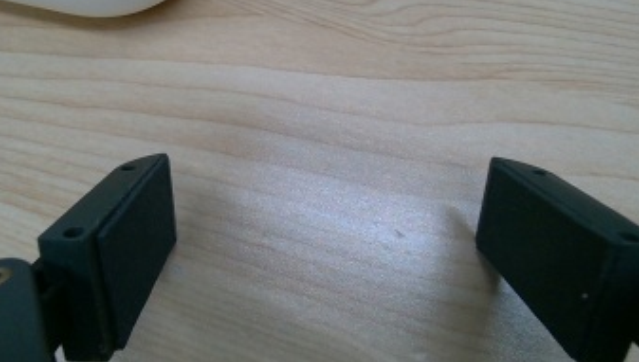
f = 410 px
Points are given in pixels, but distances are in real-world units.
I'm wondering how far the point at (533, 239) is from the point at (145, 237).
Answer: 7.1 centimetres.
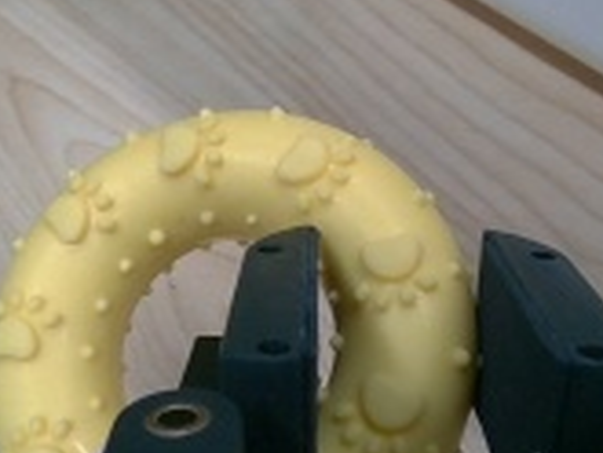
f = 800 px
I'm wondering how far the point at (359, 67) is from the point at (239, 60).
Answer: 3.2 centimetres.
